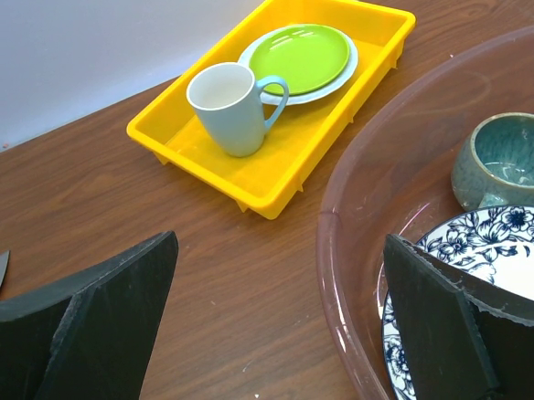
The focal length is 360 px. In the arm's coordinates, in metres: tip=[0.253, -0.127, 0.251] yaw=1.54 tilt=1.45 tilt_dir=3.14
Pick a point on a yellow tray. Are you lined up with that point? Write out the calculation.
Yellow tray: at (262, 181)
Going straight down, the gripper lands at: (330, 349)
Offset right in the picture: about -0.076 m
Offset up in the picture: about 0.202 m
Picture right, in the arm's axes = (cos(yaw), sin(yaw)) = (cos(1.54), sin(1.54)) = (0.031, 1.000)
Picture up, in the arm's axes = (-sin(yaw), cos(yaw)) = (-1.000, 0.031)
Move = offset right * picture right + offset up * picture up = -0.076 * (0.031, 1.000) + 0.202 * (-1.000, 0.031) = (-0.204, -0.070) m
New position = tip + move = (0.253, -0.127) + (-0.204, -0.070) = (0.049, -0.197) m
Length of the move = sqrt((-0.204)^2 + (-0.070)^2) = 0.216 m
Lined up (within 0.02 m)? 0.216 >= 0.02, so no
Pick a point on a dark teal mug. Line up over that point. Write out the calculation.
Dark teal mug: at (518, 158)
Going straight down, the gripper lands at: (330, 349)
Offset right in the picture: about 0.219 m
Offset up in the picture: about 0.178 m
Picture right, in the arm's axes = (cos(yaw), sin(yaw)) = (cos(1.54), sin(1.54)) = (0.031, 1.000)
Picture up, in the arm's axes = (-sin(yaw), cos(yaw)) = (-1.000, 0.031)
Move = offset right * picture right + offset up * picture up = 0.219 * (0.031, 1.000) + 0.178 * (-1.000, 0.031) = (-0.171, 0.225) m
New position = tip + move = (0.253, -0.127) + (-0.171, 0.225) = (0.082, 0.098) m
Length of the move = sqrt((-0.171)^2 + 0.225^2) = 0.283 m
Lined up to begin with (within 0.02 m)? 0.283 >= 0.02, so no
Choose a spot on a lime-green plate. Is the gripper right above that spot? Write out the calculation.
Lime-green plate: at (307, 55)
Going straight down, the gripper lands at: (330, 349)
Offset right in the picture: about -0.009 m
Offset up in the picture: about 0.393 m
Picture right, in the arm's axes = (cos(yaw), sin(yaw)) = (cos(1.54), sin(1.54)) = (0.031, 1.000)
Picture up, in the arm's axes = (-sin(yaw), cos(yaw)) = (-1.000, 0.031)
Move = offset right * picture right + offset up * picture up = -0.009 * (0.031, 1.000) + 0.393 * (-1.000, 0.031) = (-0.393, 0.003) m
New position = tip + move = (0.253, -0.127) + (-0.393, 0.003) = (-0.140, -0.124) m
Length of the move = sqrt((-0.393)^2 + 0.003^2) = 0.393 m
Lined up (within 0.02 m)? 0.393 >= 0.02, so no
